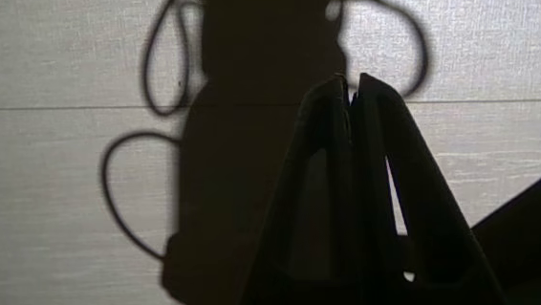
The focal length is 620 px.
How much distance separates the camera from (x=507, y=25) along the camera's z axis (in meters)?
0.432

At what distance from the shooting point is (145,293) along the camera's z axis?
0.550 m

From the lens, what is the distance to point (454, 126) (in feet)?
1.529

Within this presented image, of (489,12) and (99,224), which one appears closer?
(489,12)

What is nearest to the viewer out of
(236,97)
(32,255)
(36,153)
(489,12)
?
(489,12)

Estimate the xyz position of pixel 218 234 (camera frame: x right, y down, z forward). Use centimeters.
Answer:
(-4.2, 6.7, 51.9)

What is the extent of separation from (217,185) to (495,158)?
0.218 metres

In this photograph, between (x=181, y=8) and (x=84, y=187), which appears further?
(x=84, y=187)

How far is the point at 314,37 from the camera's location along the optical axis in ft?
1.455

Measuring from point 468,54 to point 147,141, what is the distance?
0.250 meters

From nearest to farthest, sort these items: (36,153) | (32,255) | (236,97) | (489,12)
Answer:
1. (489,12)
2. (236,97)
3. (36,153)
4. (32,255)

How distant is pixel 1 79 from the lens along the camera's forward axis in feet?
1.548

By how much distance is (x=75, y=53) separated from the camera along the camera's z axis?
45.9 centimetres

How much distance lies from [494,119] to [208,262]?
259 millimetres

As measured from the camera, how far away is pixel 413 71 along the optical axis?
17.71 inches

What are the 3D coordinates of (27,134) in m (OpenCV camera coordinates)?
(-0.188, -0.015, 0.490)

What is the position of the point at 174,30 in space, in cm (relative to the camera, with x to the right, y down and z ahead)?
(-6.8, -8.8, 44.7)

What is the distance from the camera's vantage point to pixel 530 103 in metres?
0.455

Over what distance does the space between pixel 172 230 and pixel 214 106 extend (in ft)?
0.383

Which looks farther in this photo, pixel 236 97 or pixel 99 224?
pixel 99 224

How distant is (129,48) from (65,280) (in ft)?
0.727

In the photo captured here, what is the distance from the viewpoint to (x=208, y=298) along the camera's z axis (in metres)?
0.547

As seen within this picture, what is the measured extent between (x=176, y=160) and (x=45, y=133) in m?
0.103
